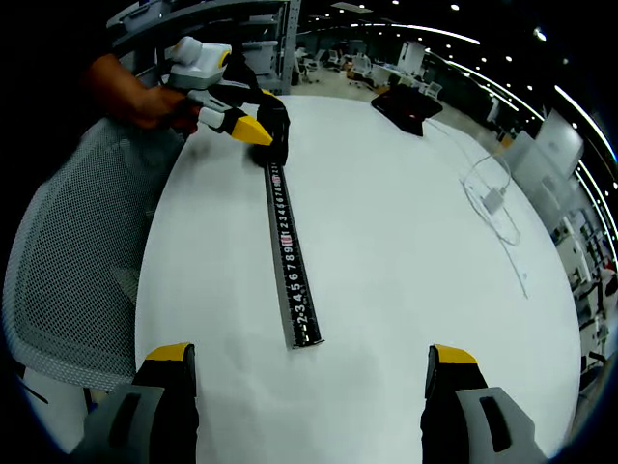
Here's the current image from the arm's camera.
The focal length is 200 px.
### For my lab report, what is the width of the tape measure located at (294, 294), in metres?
~0.027 m

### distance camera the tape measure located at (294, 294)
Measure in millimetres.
~175 mm

